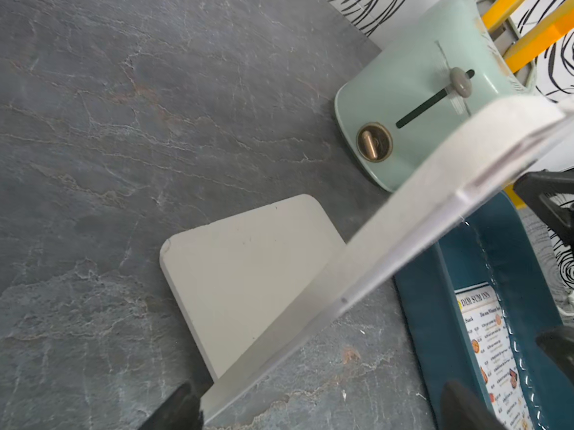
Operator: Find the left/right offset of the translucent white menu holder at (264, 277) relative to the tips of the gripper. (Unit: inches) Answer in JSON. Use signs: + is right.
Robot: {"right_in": -1.6}
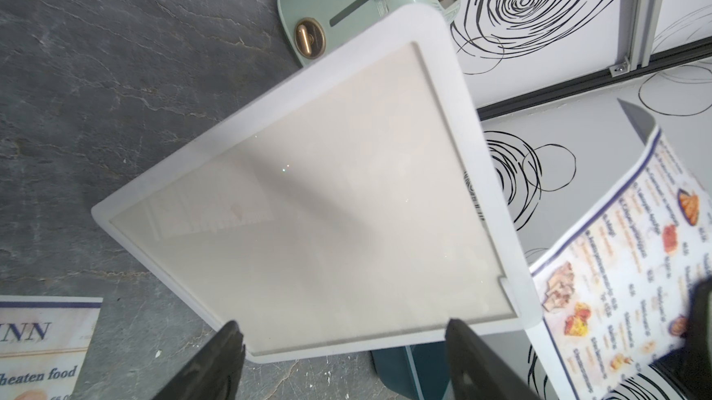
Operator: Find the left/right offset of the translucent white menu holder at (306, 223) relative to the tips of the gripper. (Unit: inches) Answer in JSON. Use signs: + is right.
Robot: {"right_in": -0.7}
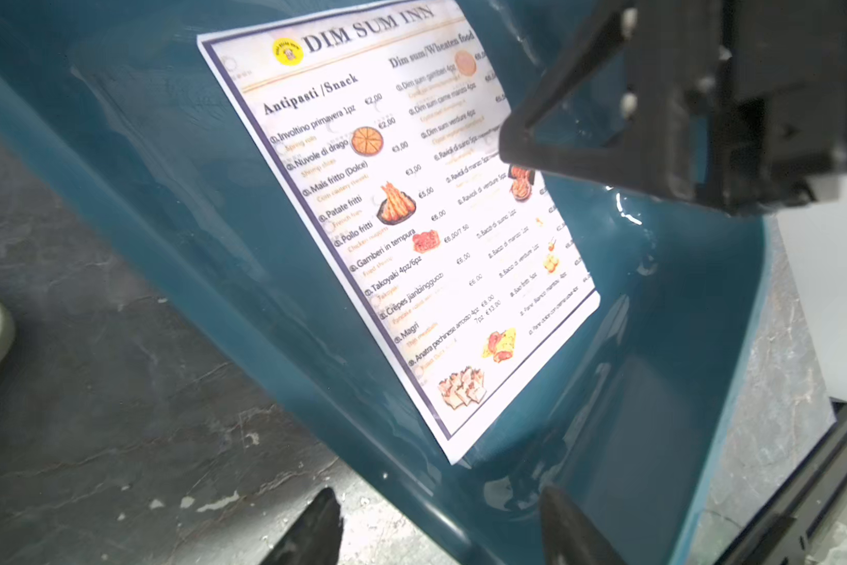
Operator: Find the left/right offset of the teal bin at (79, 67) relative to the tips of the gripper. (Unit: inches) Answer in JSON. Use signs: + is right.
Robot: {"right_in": -5.0}
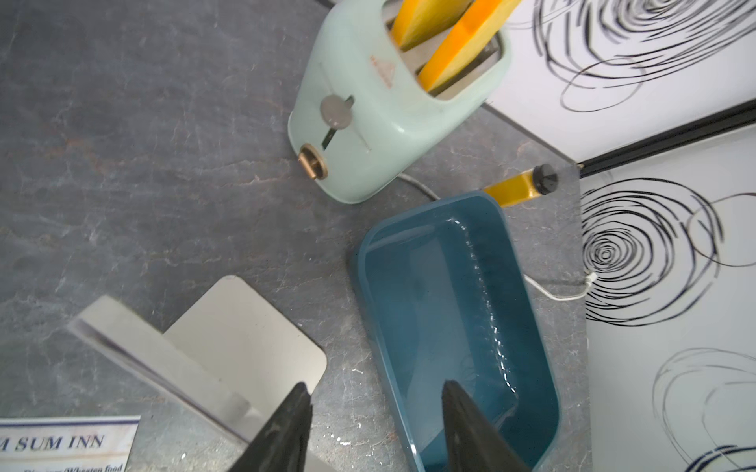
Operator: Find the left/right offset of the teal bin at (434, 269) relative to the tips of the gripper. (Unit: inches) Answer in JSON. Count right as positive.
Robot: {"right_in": 3.5}
